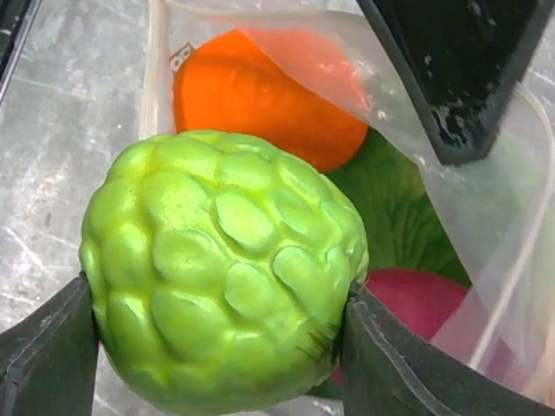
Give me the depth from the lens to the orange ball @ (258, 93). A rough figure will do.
23 centimetres.

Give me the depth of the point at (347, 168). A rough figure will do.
26 centimetres.

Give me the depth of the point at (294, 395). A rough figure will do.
14 centimetres.

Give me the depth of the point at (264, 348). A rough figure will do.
12 centimetres.

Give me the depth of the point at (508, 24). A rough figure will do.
15 centimetres.

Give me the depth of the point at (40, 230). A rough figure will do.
37 centimetres.

